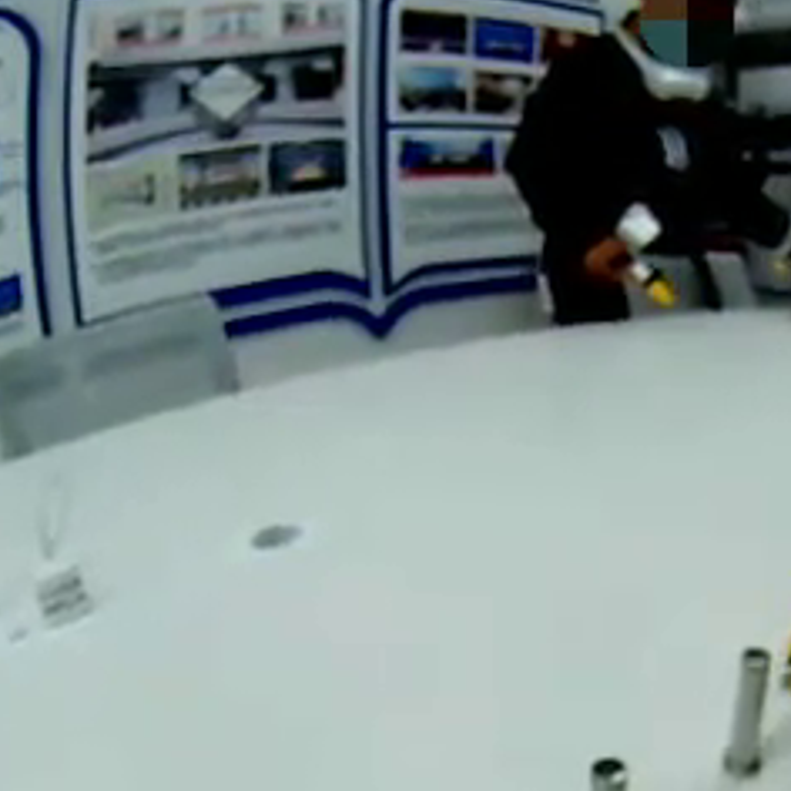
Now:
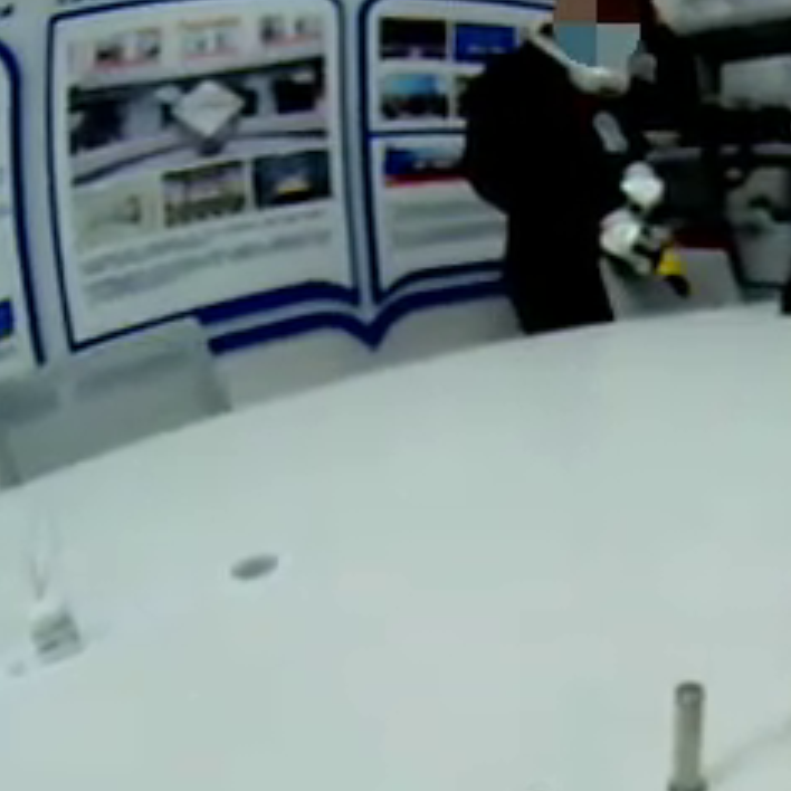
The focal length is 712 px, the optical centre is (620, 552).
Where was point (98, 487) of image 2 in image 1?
[107, 458]
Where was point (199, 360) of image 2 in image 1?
[212, 340]
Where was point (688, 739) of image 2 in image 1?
[750, 707]
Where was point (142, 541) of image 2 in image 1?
[154, 510]
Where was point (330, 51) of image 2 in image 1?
[350, 41]
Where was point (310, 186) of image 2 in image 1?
[325, 174]
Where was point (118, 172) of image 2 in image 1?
[134, 152]
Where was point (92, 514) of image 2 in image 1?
[100, 484]
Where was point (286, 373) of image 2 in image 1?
[295, 360]
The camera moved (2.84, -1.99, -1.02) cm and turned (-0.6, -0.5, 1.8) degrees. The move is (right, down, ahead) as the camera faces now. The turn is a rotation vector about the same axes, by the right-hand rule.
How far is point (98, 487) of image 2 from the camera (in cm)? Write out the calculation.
In image 1: (107, 458)
Lens distortion: too large to triangulate
Estimated depth ≈ 69.8 cm
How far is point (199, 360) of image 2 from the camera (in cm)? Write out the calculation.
In image 1: (212, 340)
Lens distortion: too large to triangulate
Estimated depth ≈ 99.8 cm
